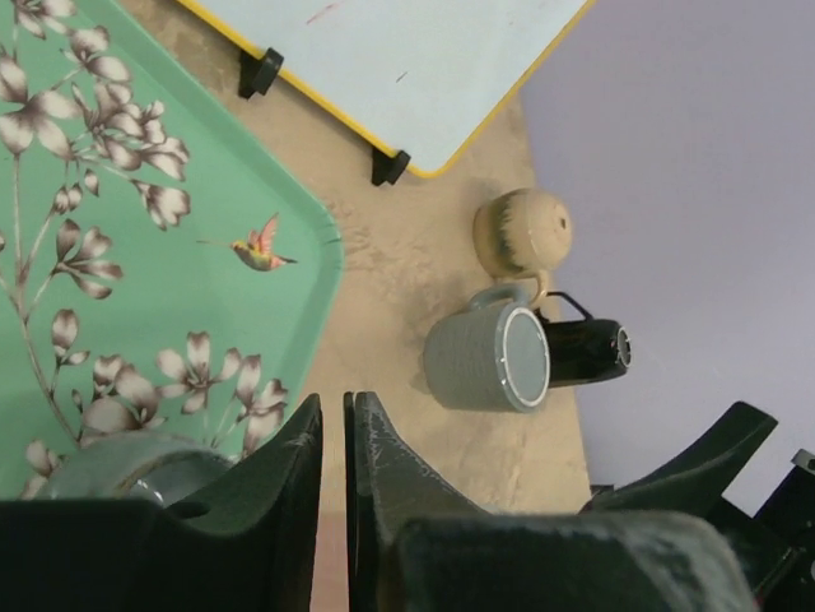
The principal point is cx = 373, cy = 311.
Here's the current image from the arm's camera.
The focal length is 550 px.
### Give me the position of the glossy blue-grey ceramic mug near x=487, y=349, taking the gripper's closed fingertip point as the reference, in centimetres along the camera axes (x right, y down, z forward).
(10.6, 0.9, 32.4)

